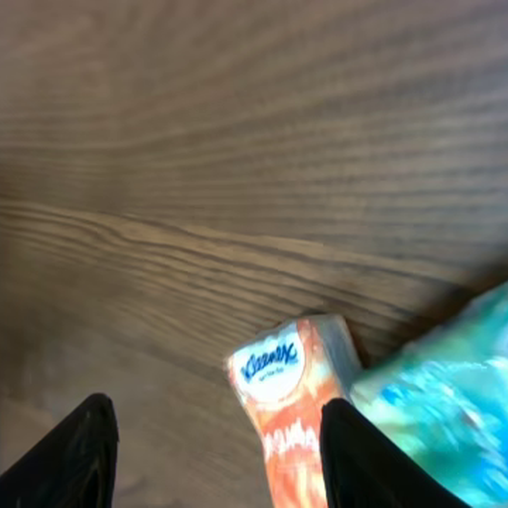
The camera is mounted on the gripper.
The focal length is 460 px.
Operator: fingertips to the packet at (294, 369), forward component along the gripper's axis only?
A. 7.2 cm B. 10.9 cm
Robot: A. 7.2 cm
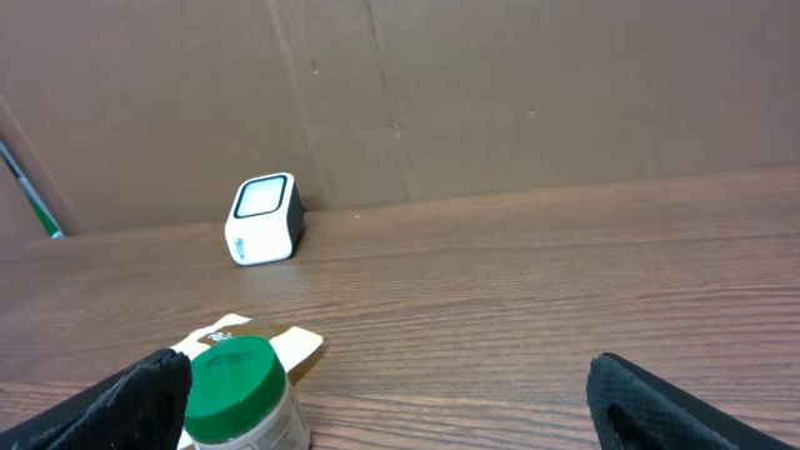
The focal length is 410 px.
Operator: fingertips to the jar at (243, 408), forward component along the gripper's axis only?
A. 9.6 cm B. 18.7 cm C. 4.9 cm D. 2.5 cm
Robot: A. 9.6 cm
